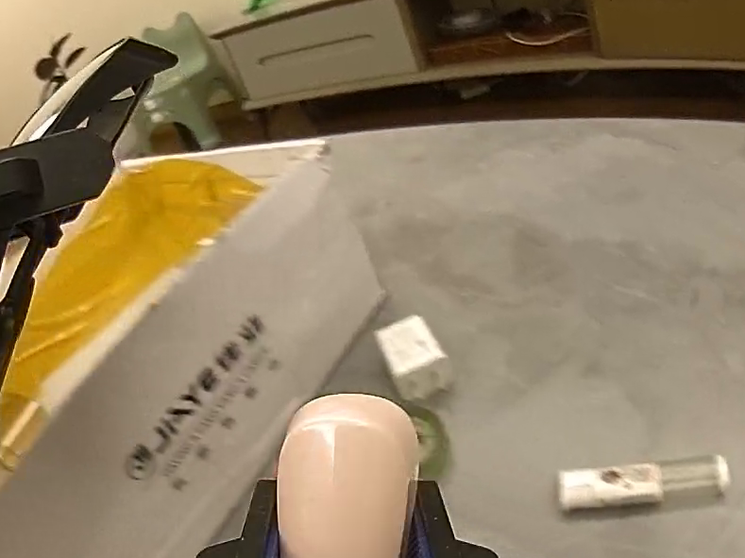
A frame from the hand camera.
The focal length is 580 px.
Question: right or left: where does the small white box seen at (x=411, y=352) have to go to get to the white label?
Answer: right

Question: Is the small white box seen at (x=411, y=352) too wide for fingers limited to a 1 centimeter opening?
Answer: yes

